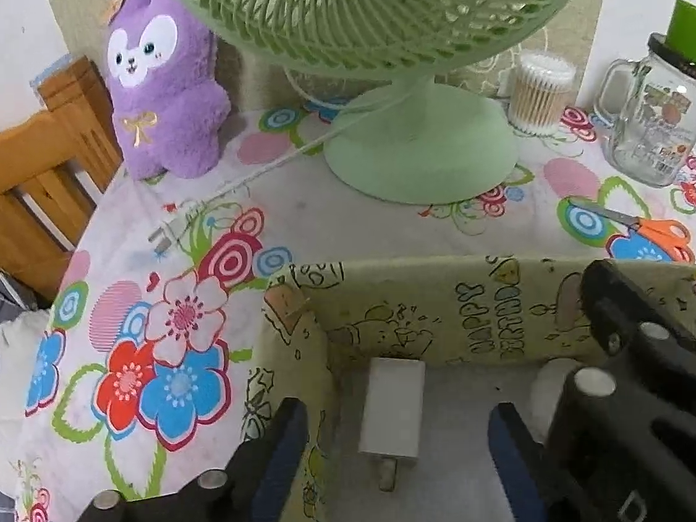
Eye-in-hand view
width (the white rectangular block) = 2.5 centimeters.
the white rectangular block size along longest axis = 4.4 centimeters.
